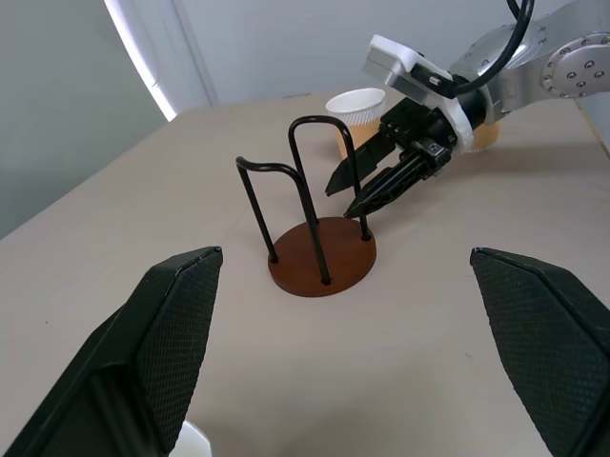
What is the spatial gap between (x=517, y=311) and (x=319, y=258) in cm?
23.4

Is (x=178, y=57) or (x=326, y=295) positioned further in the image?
(x=178, y=57)

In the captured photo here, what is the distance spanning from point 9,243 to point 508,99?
0.716 meters

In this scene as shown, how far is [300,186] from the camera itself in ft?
0.927

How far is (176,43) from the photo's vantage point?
39.33 inches

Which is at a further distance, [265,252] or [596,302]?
[265,252]

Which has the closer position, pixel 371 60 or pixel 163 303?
pixel 163 303

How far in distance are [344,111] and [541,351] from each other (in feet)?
1.349

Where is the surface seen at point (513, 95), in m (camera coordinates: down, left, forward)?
(-0.115, -0.178, 0.317)

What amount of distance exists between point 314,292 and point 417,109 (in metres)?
0.179

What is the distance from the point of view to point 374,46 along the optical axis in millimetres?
262

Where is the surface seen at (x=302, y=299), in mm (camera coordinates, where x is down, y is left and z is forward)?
(61, 2, 332)

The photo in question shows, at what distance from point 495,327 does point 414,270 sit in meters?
0.238

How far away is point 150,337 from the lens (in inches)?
2.46

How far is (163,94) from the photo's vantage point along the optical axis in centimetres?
101.5

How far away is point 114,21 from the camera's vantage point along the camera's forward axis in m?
0.905

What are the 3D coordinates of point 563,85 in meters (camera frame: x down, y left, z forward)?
(-0.117, -0.209, 0.298)

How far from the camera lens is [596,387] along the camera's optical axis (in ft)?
0.197

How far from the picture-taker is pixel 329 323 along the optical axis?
304mm

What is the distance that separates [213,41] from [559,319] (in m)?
1.091

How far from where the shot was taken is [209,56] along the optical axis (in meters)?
1.014

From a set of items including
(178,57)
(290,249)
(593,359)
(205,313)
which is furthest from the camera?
(178,57)

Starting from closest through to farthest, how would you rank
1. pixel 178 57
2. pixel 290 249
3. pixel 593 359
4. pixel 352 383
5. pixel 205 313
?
pixel 593 359
pixel 205 313
pixel 352 383
pixel 290 249
pixel 178 57
